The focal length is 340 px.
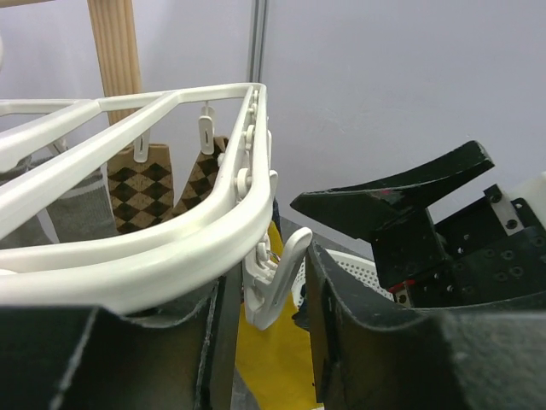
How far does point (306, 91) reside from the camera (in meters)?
0.828

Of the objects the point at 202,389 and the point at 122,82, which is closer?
the point at 202,389

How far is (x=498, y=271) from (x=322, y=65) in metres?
0.702

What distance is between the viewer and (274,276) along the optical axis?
0.483 feet

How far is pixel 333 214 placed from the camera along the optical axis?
224 millimetres

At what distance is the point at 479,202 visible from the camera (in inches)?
8.40

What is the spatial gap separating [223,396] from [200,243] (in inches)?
1.60

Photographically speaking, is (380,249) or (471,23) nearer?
(380,249)

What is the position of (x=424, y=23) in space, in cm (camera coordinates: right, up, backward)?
(28.2, 35.2, -63.7)

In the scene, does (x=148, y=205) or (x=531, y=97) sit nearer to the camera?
(x=148, y=205)

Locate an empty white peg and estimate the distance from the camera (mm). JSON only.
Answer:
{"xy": [273, 278], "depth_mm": 148}

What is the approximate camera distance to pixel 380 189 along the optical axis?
212mm

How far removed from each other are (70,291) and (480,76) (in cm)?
74.8

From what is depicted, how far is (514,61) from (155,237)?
727mm

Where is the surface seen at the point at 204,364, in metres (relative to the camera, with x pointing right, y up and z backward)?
(-0.014, -0.031, -0.065)

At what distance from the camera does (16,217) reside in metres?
0.126

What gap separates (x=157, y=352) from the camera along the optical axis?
0.157 ft

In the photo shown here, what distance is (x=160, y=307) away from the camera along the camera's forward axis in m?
0.080
